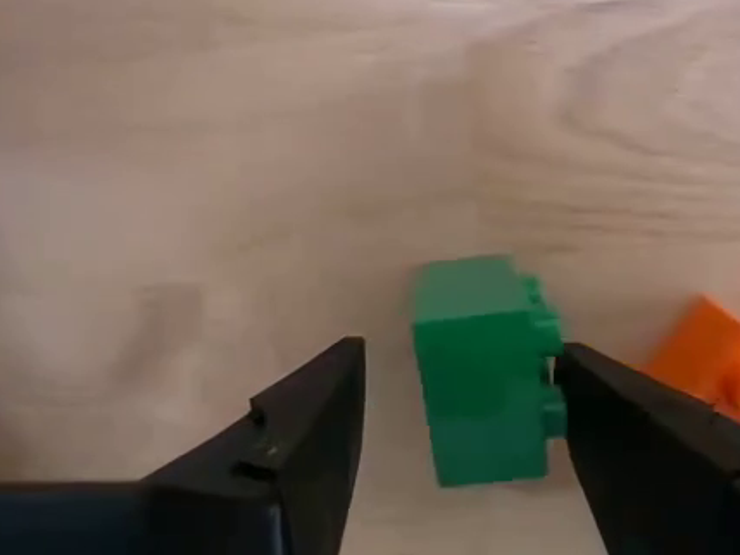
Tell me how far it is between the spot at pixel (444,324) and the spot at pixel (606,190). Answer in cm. 4.9 cm.
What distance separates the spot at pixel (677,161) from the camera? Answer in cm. 10.8 cm.
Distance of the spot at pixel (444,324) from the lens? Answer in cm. 9.1 cm.
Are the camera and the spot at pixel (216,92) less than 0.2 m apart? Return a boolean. True
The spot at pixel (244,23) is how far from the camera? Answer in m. 0.109 m.
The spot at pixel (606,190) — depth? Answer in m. 0.111 m.
